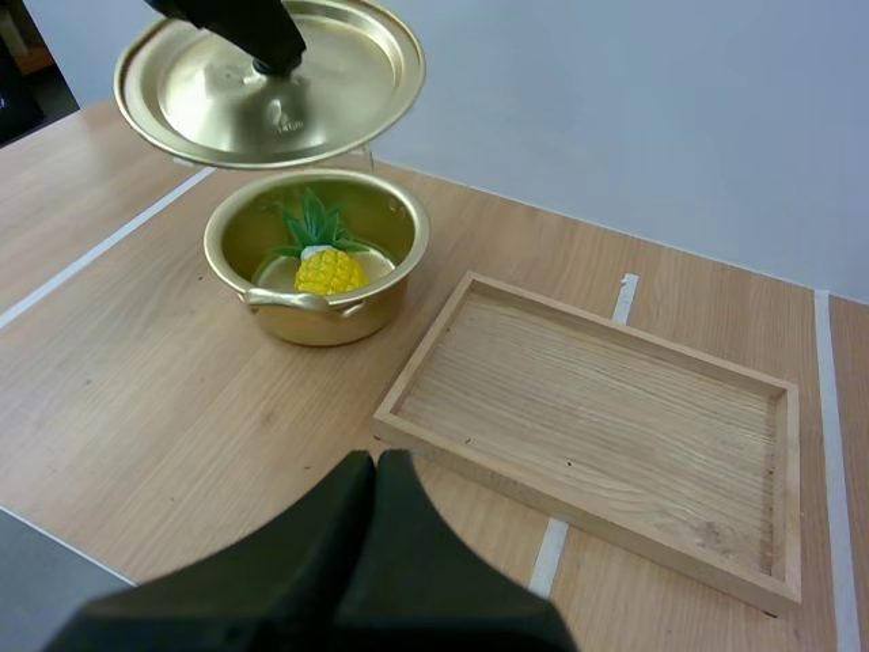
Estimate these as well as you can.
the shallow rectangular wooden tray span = 26.0 centimetres
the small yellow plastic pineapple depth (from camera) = 38.3 centimetres
